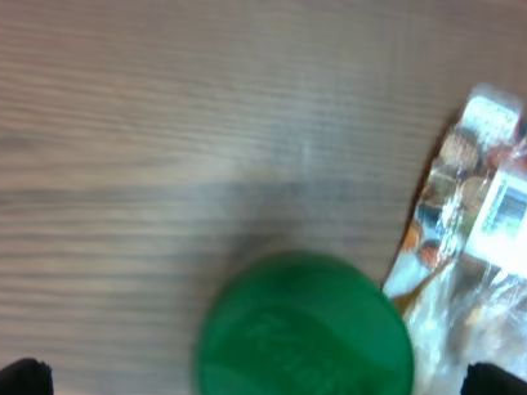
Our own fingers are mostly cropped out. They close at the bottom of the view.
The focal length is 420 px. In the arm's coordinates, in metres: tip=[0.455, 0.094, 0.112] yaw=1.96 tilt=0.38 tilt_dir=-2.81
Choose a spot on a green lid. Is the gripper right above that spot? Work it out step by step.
Green lid: at (306, 359)
Going straight down, the gripper lands at: (264, 342)
Error right in the image ≈ 0.013 m
Error up in the image ≈ -0.005 m
Image right, in the arm's axes = (cos(yaw), sin(yaw)) = (cos(1.96), sin(1.96)) = (-0.379, 0.925)
Image up, in the arm's axes = (-sin(yaw), cos(yaw)) = (-0.925, -0.379)
Move = error right × image right + error up × image up = 0.013 × (-0.379, 0.925) + (-0.005) × (-0.925, -0.379) = (0.000, 0.014) m
Target = tip + move = (0.455, 0.094) + (0.000, 0.014) = (0.455, 0.108) m
Distance to move = √(0.000² + 0.014²) = 0.014 m
Lined up (within 0.02 m)? 0.014 < 0.02, so yes
